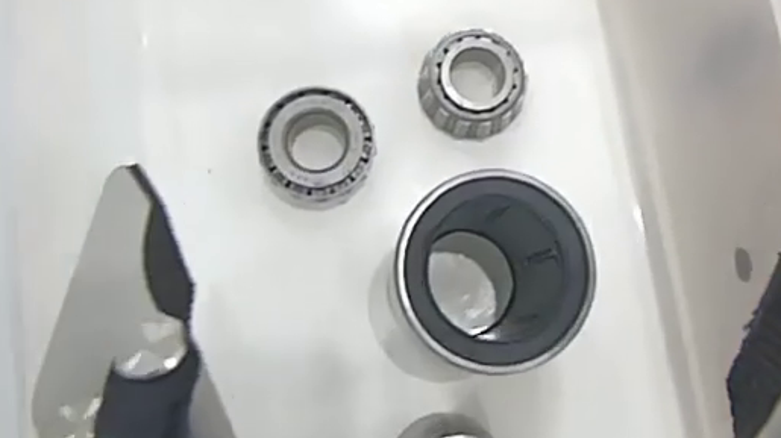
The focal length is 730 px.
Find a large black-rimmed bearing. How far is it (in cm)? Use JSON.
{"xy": [495, 232], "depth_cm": 20.7}
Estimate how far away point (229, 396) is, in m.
0.231
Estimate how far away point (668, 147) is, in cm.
24.7
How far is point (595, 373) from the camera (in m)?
0.246
